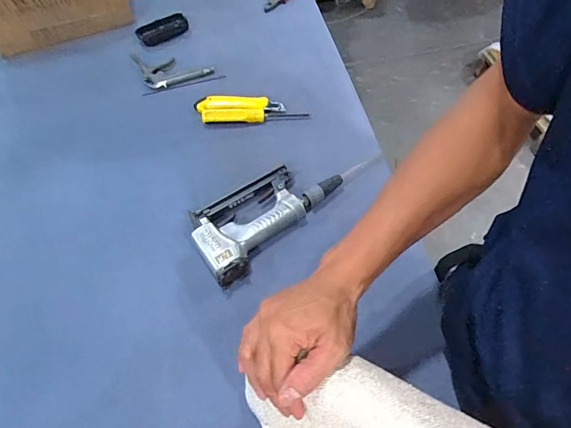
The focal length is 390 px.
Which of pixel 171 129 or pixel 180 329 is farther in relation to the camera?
pixel 171 129

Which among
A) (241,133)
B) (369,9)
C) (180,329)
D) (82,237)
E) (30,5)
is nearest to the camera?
(180,329)

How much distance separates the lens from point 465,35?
185.1 cm

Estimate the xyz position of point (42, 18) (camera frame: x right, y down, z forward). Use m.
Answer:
(-0.507, -0.409, 0.807)

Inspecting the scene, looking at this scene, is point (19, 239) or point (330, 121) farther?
point (330, 121)

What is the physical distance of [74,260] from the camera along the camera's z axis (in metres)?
0.608

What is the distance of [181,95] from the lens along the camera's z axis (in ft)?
2.532

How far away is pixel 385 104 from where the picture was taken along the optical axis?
1.761 meters

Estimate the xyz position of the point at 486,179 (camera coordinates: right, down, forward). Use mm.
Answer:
(189, -33, 362)

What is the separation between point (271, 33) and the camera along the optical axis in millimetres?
869

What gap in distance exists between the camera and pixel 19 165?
0.695 metres

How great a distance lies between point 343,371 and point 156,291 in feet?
1.196

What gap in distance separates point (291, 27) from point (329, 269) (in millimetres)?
697

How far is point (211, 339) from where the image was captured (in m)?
0.524

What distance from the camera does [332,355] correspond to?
12.27 inches

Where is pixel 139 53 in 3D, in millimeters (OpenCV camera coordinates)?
(-307, -337, 810)

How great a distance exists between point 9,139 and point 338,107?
2.064 feet

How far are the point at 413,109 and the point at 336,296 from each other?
157.9cm

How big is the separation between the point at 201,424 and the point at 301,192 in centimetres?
36.1

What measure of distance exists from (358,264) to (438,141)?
0.438 feet

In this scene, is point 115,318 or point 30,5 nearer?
point 115,318

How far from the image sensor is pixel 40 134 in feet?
2.353

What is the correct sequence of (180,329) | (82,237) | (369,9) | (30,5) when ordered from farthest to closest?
(369,9) → (30,5) → (82,237) → (180,329)
